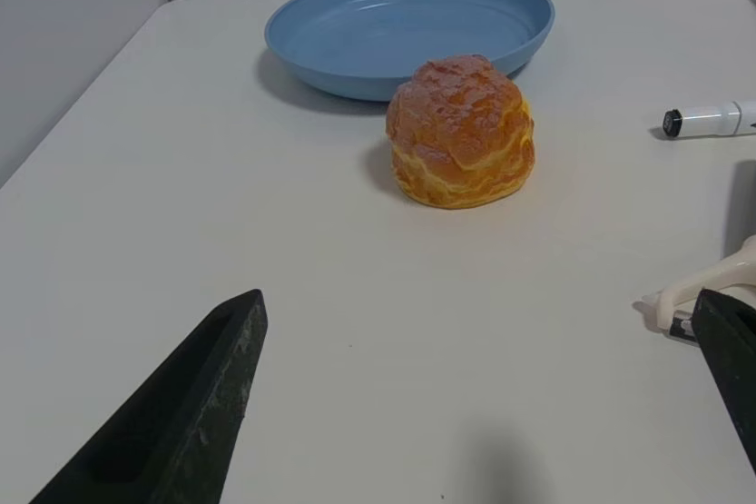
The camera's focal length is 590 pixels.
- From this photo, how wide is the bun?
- 67 millimetres
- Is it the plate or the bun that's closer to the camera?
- the bun
